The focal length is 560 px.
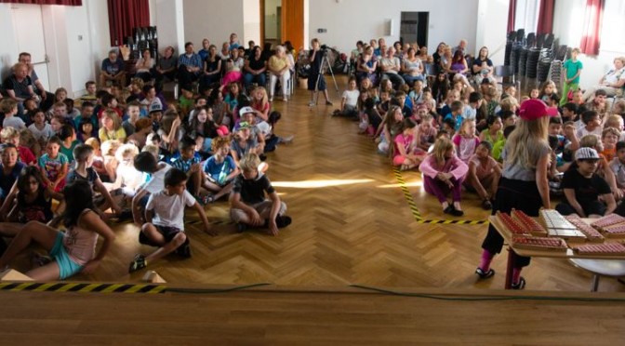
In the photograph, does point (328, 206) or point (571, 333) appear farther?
point (328, 206)

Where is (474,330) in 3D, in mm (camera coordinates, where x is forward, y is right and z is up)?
(2941, 847, -823)

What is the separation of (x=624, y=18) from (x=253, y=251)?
32.6ft

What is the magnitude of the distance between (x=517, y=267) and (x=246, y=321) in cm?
207

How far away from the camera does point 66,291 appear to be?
10.9ft

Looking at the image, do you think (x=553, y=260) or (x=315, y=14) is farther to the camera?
(x=315, y=14)

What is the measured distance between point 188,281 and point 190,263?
35 cm

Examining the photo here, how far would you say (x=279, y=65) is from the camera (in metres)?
12.2

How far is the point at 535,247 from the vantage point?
11.1 feet

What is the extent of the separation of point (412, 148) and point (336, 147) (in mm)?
1412

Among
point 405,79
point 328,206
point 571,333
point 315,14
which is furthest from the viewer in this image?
point 315,14

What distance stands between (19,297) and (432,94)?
30.9ft

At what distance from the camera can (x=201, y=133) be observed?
744 centimetres

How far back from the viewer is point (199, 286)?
11.1ft

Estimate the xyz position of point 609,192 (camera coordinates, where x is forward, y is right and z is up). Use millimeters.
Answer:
(4953, 2612, -168)

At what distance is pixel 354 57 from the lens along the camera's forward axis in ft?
48.0

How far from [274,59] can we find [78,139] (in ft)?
19.2

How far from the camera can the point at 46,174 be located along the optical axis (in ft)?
18.6

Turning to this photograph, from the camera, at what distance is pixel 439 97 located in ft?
36.7

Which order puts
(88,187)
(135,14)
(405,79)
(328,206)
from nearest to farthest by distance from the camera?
(88,187)
(328,206)
(405,79)
(135,14)

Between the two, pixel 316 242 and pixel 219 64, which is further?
pixel 219 64

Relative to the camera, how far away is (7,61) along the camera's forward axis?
9586 mm

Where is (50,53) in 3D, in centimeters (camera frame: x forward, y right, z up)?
(1159, -538, 246)
